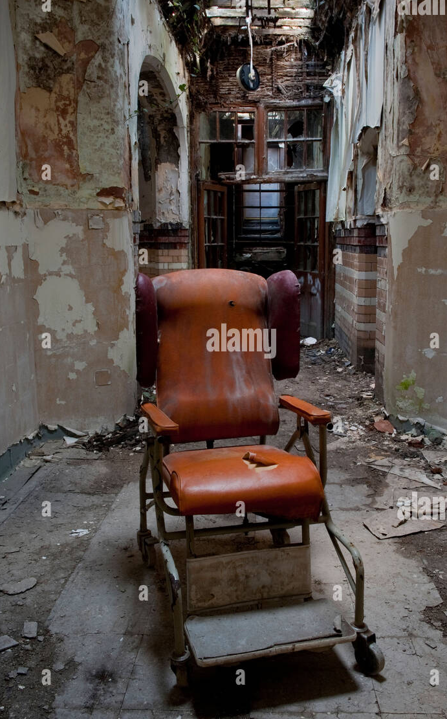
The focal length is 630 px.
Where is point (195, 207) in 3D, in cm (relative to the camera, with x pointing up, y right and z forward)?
(186, -34, 782)

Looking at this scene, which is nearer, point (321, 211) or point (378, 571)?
point (378, 571)

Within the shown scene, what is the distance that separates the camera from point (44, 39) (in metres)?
3.94

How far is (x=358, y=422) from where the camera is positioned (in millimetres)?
4505

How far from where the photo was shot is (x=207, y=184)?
25.7ft

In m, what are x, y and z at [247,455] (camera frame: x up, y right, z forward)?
(-0.34, 0.09, 2.25)

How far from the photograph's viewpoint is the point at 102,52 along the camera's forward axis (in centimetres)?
405

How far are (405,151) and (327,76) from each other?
13.6ft

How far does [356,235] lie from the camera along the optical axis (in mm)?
6099

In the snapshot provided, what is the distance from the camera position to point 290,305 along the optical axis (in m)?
2.58

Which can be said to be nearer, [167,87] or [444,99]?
[444,99]

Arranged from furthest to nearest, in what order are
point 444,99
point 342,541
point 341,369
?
point 341,369, point 444,99, point 342,541

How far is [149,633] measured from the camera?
7.14ft

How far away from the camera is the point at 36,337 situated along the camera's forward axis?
13.7 feet

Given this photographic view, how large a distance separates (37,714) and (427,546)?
5.75 ft

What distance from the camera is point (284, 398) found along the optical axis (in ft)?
8.24

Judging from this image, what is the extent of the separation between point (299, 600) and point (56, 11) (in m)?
3.69

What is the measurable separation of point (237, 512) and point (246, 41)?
696 centimetres

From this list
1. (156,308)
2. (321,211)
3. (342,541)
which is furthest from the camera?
(321,211)

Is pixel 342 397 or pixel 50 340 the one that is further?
pixel 342 397

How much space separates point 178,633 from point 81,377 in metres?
2.64

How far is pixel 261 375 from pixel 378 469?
141 cm

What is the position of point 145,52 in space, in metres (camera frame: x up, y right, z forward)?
(2.45, -0.62, 5.12)
